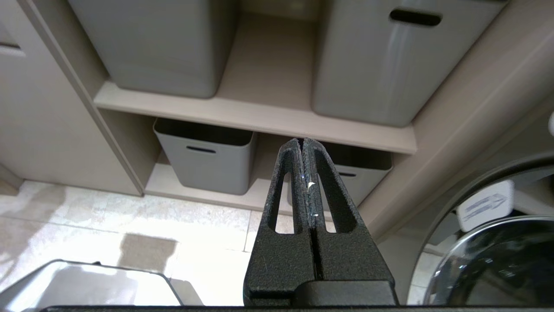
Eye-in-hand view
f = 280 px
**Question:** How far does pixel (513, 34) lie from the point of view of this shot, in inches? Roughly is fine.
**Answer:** Approximately 15 in

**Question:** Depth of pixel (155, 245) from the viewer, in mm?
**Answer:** Approximately 874 mm

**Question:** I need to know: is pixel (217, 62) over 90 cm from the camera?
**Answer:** No

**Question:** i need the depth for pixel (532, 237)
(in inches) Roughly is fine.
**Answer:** Approximately 14 in

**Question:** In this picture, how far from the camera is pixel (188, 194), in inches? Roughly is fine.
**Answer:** Approximately 37 in

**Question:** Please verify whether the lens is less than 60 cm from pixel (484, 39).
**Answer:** Yes

